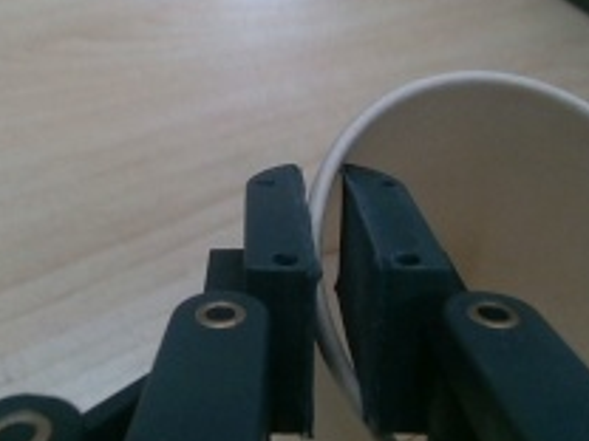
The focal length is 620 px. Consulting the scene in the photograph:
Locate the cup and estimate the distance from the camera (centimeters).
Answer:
(564, 227), 16.8 centimeters

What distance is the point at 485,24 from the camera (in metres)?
0.31

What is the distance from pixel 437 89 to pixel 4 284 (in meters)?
0.15

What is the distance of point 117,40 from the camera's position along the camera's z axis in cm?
26.3

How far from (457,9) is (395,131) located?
19.3 centimetres

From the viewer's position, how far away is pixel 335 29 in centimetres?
29.0

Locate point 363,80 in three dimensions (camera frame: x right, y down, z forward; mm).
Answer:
(31, -63, 275)

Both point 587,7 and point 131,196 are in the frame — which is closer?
point 131,196

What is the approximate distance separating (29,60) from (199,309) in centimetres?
21.8

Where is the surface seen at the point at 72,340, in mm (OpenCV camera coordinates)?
(-70, 38, 192)

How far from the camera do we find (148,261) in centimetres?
21.1

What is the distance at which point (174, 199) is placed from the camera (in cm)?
22.6

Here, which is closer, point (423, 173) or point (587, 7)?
point (423, 173)

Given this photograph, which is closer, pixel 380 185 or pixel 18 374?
pixel 380 185

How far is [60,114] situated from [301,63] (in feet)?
0.35

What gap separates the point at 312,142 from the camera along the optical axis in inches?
9.87

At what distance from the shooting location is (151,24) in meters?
0.27

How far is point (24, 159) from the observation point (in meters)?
0.22
